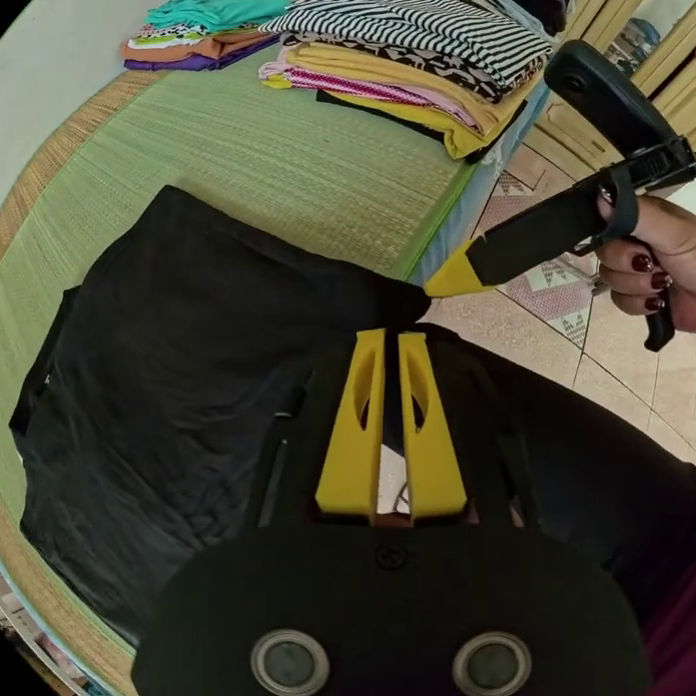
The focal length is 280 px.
### Compared with the spot at pixel x=471, y=138, is the spot at pixel x=276, y=370 farther from the camera? Answer yes or no.
no

### Quick one: depth of the spot at pixel x=308, y=146?
0.539 m

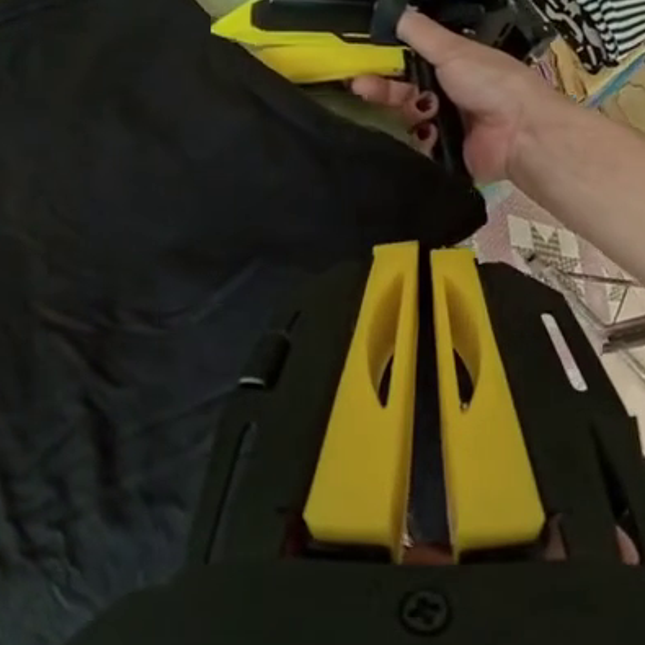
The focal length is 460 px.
### Compared with the spot at pixel x=67, y=513, is the spot at pixel x=221, y=169 farther from the camera? Answer yes or no.
yes

### Quick one: depth of the spot at pixel x=224, y=309?
0.437 m

